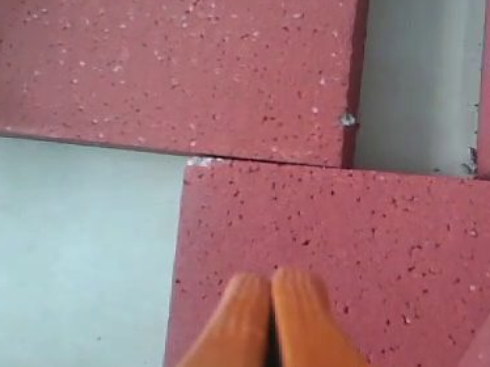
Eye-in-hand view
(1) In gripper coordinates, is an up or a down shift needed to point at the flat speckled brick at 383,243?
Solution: down
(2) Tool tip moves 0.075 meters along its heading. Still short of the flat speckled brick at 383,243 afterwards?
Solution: Yes.
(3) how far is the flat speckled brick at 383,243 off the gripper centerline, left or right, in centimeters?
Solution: right 4.0
